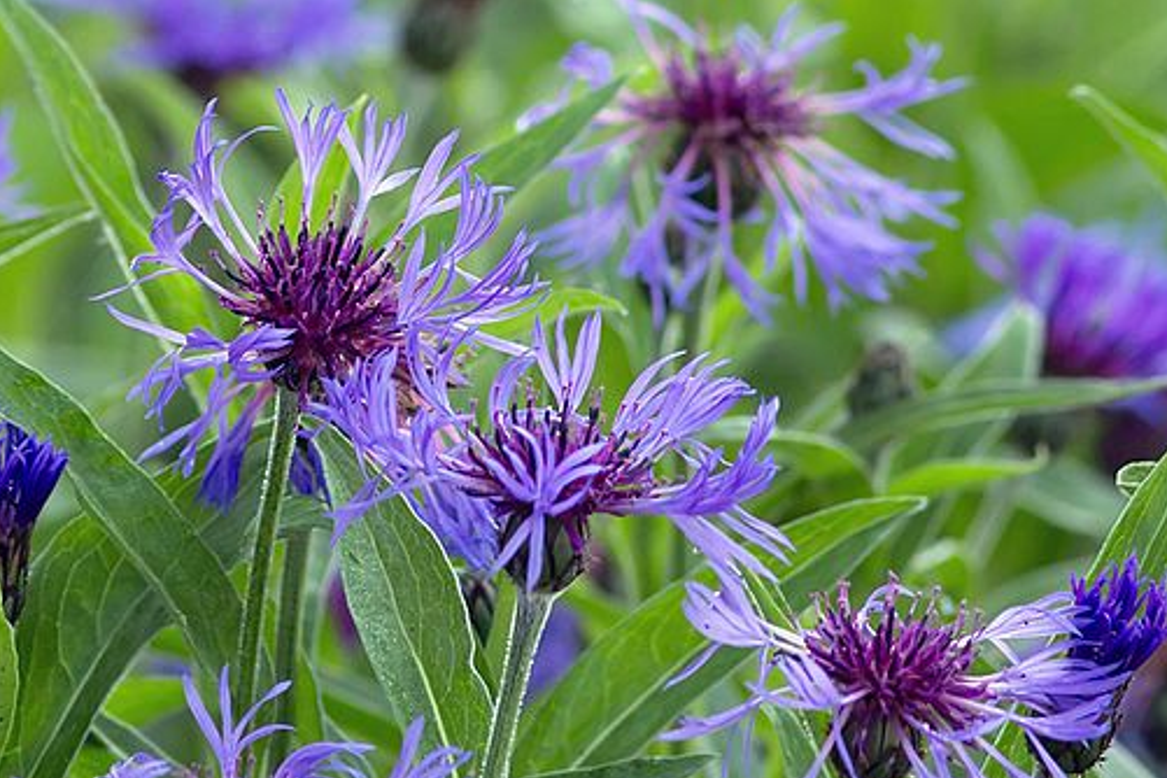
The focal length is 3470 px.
- At what distance from the camera does the purple flower center @ (895, 681) appear?
- approximately 16.6 inches
- How far is the flower stem @ (506, 730) to the purple flower center @ (895, 681)?
- approximately 1.9 inches
- Report the depth value at the flower stem @ (506, 730).
- approximately 16.6 inches
- What's the distance from my viewpoint to point (597, 690)?
- approximately 18.9 inches
